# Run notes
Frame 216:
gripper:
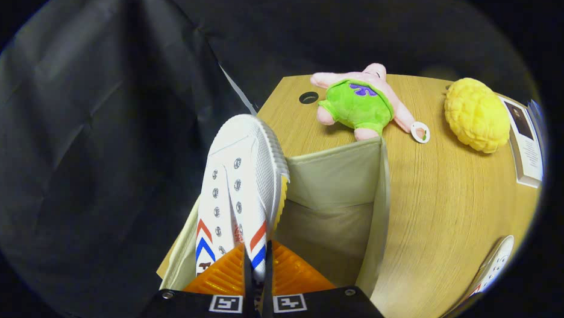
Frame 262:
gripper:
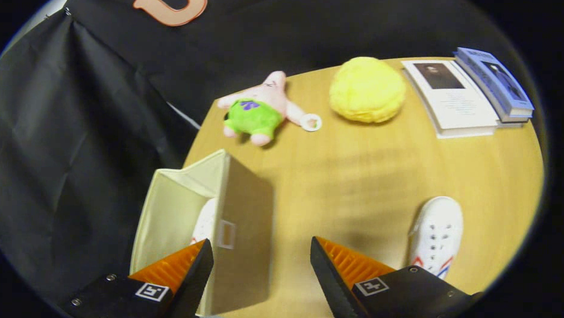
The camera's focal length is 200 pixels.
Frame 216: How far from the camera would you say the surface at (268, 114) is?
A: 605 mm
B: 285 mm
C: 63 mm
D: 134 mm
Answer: A
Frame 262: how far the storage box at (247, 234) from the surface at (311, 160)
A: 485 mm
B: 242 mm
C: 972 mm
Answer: B
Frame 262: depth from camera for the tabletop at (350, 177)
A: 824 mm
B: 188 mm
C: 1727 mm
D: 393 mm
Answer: D
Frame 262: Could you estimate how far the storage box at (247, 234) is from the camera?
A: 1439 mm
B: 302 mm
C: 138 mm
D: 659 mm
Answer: B
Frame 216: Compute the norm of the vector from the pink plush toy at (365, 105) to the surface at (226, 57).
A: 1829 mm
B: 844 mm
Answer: B
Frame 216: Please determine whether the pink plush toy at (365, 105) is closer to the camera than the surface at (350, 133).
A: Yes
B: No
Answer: A
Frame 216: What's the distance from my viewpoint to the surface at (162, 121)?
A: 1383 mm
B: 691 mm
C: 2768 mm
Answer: B
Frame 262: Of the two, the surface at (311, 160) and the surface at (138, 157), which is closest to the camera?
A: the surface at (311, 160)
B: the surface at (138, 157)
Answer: A
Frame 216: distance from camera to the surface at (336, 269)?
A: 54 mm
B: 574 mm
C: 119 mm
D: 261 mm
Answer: D
